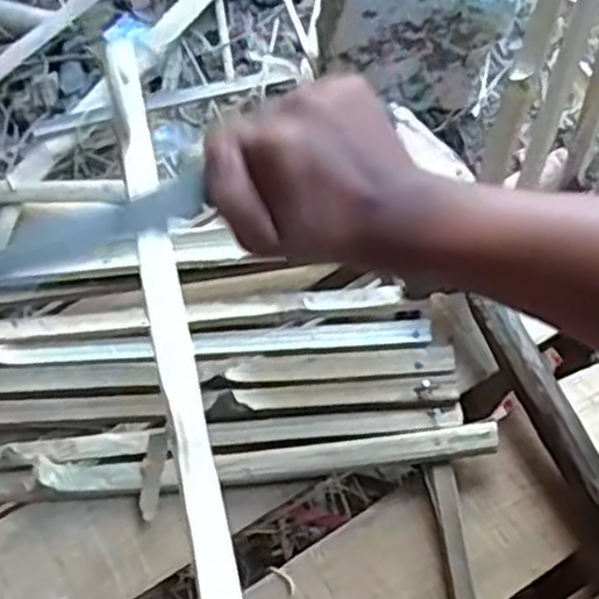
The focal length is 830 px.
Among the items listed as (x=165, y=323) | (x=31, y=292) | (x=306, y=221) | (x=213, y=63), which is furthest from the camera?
(x=213, y=63)

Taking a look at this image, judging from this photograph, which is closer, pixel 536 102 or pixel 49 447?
pixel 49 447

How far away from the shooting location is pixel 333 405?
20.54 inches

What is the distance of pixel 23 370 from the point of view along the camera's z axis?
0.55m

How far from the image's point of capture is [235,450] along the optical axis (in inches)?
20.10

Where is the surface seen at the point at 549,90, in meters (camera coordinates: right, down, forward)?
(0.260, -0.216, 0.896)

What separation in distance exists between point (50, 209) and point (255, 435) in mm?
502

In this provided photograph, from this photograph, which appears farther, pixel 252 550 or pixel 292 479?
pixel 252 550

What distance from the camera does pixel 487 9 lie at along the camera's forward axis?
35.19 inches

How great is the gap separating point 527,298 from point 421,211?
6.7 centimetres

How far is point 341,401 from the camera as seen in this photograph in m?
0.52

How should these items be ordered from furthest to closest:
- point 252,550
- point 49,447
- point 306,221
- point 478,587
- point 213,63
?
1. point 213,63
2. point 252,550
3. point 49,447
4. point 478,587
5. point 306,221

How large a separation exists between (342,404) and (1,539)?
0.23 metres

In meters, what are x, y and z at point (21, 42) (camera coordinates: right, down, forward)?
(-0.346, -0.317, 1.076)

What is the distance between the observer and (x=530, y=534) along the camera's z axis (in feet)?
1.60

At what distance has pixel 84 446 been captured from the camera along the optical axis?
52.9 centimetres

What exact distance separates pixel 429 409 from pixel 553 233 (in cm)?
16.3

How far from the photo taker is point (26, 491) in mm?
515

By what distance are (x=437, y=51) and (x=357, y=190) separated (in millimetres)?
590

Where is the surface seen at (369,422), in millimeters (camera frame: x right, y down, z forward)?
(44, 77, 516)

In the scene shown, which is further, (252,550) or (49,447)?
(252,550)

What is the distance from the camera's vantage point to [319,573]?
0.49 metres

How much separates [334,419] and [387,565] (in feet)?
0.31
